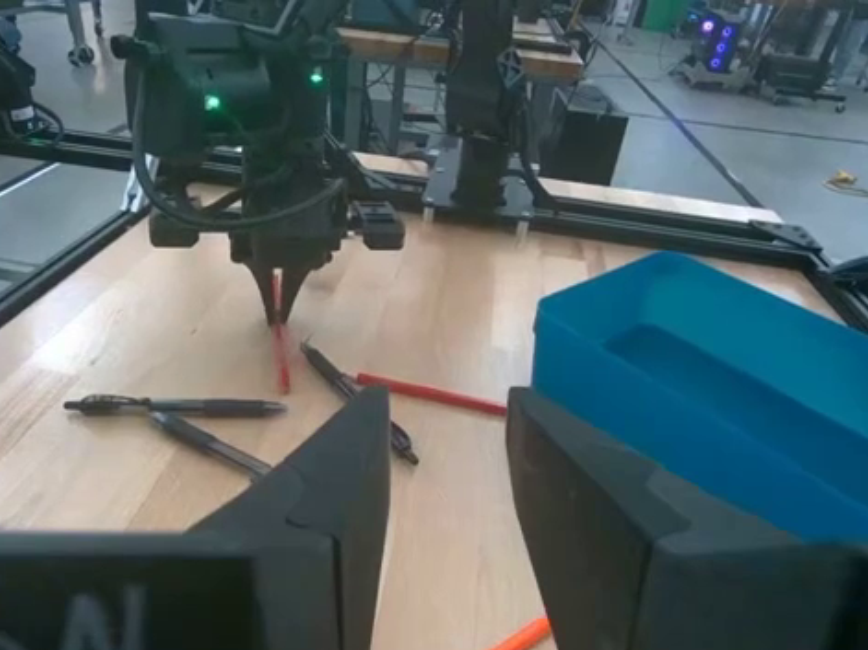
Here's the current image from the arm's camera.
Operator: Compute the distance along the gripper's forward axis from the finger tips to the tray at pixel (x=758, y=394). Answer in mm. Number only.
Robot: 318
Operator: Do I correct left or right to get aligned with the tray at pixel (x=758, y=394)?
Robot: right
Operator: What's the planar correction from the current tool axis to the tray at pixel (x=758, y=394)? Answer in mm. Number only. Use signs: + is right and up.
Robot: 277, -154
